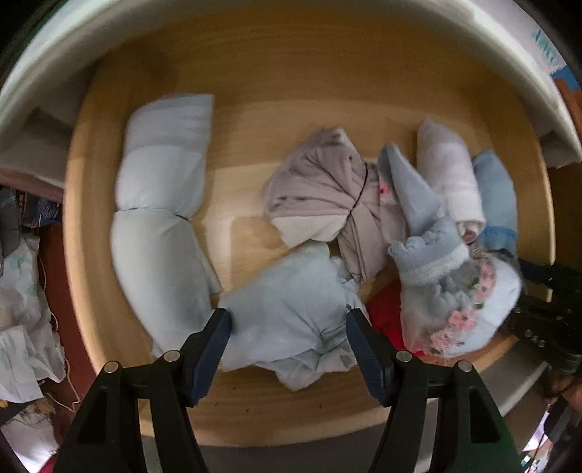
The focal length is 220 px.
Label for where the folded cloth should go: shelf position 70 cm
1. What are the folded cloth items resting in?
They are resting in a wooden container with rounded corners.
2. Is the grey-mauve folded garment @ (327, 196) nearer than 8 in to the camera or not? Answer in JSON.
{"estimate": true}
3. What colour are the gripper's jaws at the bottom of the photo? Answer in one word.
Black
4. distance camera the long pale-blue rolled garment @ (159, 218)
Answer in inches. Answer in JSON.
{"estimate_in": 4.4}
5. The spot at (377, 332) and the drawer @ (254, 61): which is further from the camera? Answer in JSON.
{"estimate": "drawer @ (254, 61)"}
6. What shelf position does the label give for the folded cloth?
70 cm
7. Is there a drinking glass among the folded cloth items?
No, there isn't one.
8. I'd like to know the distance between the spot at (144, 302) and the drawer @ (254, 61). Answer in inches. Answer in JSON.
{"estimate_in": 8.0}
